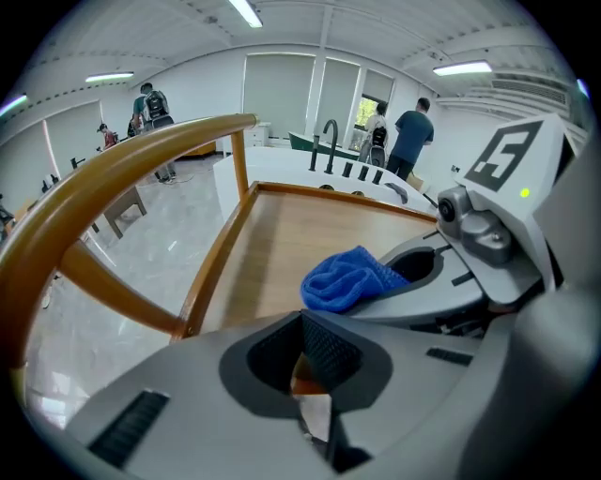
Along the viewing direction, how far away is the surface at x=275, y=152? about 1.077m
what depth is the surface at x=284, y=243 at about 0.189m
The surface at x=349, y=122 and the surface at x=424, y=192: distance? about 2.555m
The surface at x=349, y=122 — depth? about 2.735m
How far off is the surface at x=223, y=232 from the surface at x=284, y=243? about 0.081m
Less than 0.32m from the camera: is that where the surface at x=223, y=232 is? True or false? true
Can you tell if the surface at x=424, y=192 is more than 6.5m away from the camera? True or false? false
